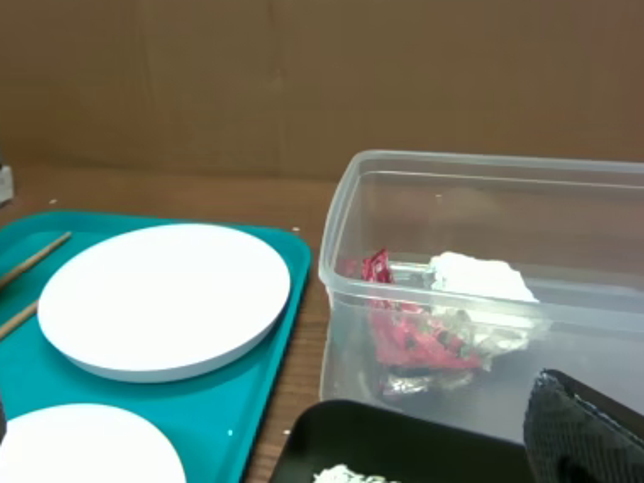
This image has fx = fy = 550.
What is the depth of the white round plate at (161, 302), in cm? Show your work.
Physical size ~ 17.9 cm
Opposite edges: (41, 328), (289, 278)
Size in pixels = sqrt((289 - 41)**2 + (328 - 278)**2) = 253 px
Depth = focal length * physical size / size in pixels = 550 * 17.9 / 253 = 38.9 cm
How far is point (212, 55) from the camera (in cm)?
60.6
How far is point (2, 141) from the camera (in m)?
0.739
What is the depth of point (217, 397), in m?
0.338
